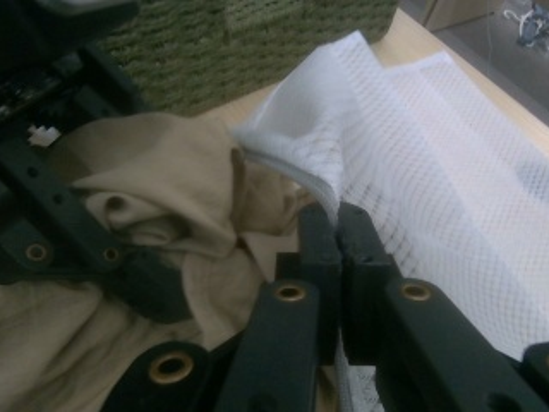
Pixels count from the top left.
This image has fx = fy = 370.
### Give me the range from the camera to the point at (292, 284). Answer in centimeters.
7.3 cm

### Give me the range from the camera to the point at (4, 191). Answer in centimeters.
10.2 cm

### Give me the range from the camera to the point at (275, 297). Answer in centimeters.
6.9 cm

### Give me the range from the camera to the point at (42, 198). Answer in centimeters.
10.1 cm

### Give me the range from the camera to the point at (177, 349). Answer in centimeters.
6.2 cm

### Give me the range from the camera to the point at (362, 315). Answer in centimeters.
7.6 cm

